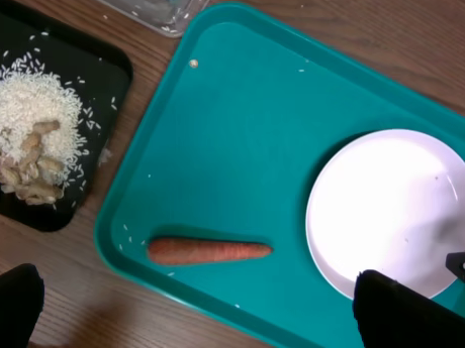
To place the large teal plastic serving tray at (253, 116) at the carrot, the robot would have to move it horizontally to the left in the image.
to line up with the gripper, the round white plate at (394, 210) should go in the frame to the left.
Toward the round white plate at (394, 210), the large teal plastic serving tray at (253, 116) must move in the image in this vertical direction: down.
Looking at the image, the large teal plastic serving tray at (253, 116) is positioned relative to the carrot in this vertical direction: up.
